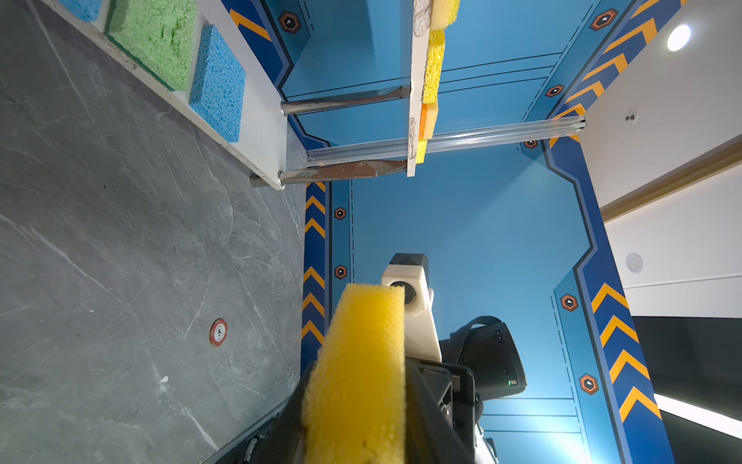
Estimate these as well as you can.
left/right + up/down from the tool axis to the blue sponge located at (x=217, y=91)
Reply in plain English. The offset is 0.187 metres left and 0.084 metres up.
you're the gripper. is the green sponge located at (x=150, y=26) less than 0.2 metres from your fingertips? no
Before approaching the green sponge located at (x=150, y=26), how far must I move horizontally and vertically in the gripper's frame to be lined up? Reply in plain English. The alignment correction needed for the green sponge located at (x=150, y=26) in gripper coordinates is 0.200 metres left and 0.138 metres up.
